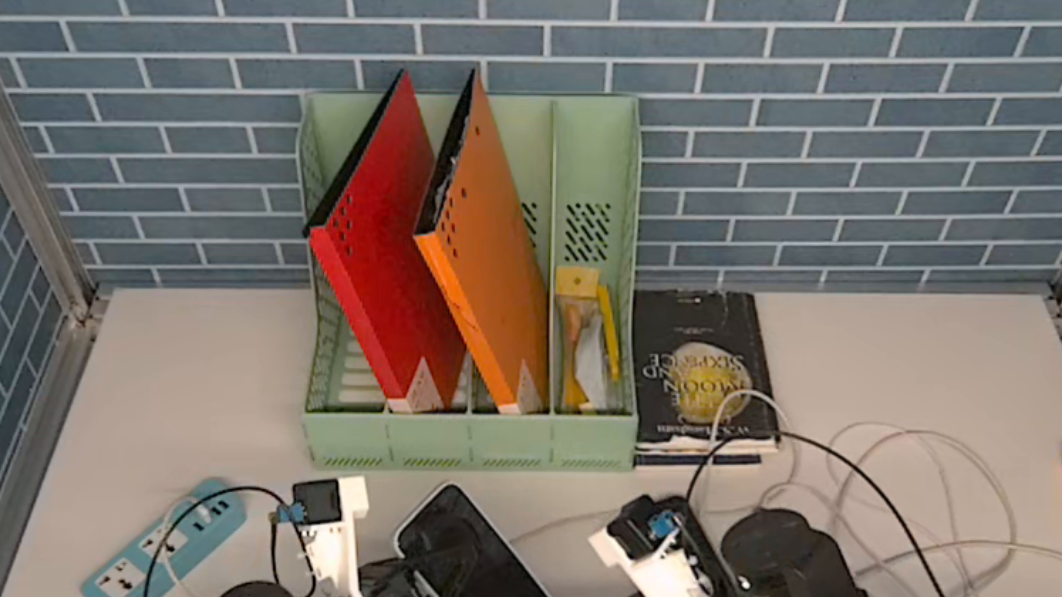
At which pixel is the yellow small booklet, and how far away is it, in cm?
(590, 327), 114.8 cm
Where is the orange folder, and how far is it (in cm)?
(471, 233), 89.2 cm
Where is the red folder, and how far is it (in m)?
(363, 229), 0.885 m
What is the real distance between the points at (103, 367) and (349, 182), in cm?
46.1
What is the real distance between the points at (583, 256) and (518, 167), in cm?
14.5
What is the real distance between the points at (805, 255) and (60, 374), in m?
0.88
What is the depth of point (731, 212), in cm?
118.5
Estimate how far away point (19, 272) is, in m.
1.15
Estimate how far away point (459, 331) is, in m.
0.93
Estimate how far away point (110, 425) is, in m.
1.11
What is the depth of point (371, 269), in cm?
88.4
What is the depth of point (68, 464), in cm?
108.4
